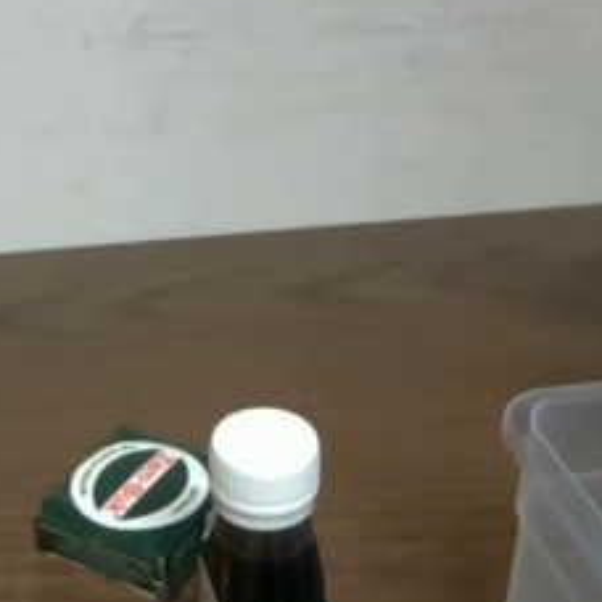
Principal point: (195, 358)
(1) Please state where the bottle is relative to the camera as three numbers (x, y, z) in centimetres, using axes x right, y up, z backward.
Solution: [1.8, -6.0, -23.5]
